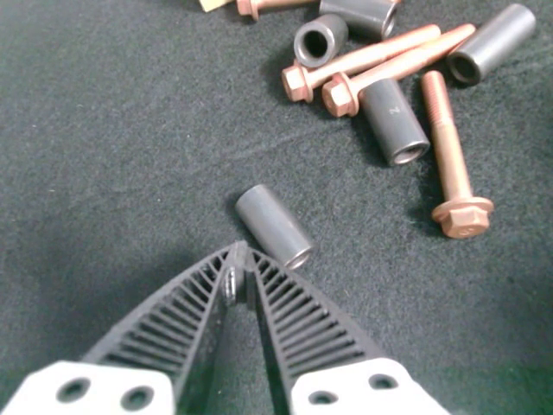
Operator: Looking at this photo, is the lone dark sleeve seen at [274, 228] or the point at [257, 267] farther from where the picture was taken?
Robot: The lone dark sleeve seen at [274, 228] is further away.
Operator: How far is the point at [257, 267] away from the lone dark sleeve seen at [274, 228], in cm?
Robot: Estimated: 3.8cm.
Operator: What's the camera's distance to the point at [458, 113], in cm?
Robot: 17.7cm, roughly.
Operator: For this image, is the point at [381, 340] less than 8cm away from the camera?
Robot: Nope
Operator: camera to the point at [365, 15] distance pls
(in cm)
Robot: Close to 18.7cm.
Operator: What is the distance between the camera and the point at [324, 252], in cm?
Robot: 16.3cm, roughly.
